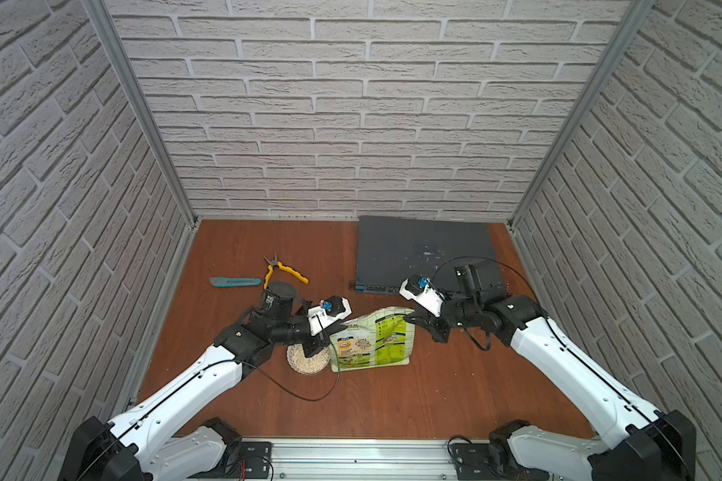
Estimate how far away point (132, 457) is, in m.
0.398
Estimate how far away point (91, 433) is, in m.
0.411
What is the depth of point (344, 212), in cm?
124.3
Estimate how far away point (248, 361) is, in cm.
55.9
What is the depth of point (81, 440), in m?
0.407
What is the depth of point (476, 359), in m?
0.922
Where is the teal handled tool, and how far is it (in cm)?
(216, 282), 104.7 cm
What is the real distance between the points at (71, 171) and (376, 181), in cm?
81.6
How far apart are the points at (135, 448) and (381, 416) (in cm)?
56.2
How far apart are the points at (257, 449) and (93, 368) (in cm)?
41.9
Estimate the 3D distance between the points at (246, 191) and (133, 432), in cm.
87.1
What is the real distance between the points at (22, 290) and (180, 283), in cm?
48.2
